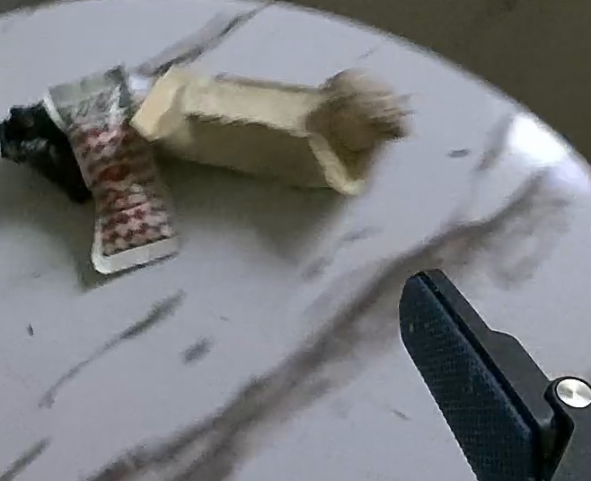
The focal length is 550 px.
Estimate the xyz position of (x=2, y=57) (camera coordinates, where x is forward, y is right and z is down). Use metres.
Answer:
(0.266, -0.163, -0.100)

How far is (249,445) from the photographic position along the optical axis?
17.9 centimetres

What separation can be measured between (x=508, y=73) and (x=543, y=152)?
0.43 metres

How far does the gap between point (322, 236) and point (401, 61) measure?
108mm

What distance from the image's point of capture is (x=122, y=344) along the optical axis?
0.634 ft

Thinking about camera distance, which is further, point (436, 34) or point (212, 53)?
point (436, 34)

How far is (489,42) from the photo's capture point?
1.970ft

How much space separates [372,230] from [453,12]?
19.47 inches

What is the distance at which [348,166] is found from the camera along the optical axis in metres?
0.23

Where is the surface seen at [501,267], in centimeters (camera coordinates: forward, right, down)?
(21.1, 8.2, 1.4)

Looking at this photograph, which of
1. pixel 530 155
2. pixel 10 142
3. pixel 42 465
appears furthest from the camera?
pixel 530 155

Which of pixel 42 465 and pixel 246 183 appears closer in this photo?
pixel 42 465

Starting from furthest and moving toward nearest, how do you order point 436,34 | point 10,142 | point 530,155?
point 436,34 → point 530,155 → point 10,142

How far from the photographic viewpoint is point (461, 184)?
0.751 feet

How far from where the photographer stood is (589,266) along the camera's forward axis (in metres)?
0.21

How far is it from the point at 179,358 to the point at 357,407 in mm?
64

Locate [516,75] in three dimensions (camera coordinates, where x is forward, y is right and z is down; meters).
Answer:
(0.603, 0.269, -0.177)

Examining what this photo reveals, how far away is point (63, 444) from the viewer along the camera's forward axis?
0.17m

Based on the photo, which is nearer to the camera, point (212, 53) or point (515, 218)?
point (515, 218)

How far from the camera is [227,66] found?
10.29 inches

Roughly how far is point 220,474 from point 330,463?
0.04m

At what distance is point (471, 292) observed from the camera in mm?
205

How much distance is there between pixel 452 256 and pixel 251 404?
0.09 metres
